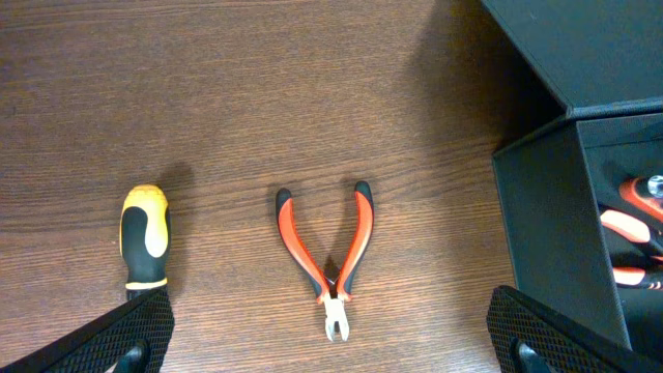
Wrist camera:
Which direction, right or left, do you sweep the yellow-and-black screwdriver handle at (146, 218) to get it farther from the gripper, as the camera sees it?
Left
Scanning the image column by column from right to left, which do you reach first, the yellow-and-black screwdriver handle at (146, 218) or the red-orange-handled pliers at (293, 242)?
The red-orange-handled pliers
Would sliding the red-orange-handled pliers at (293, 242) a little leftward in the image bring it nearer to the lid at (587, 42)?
No
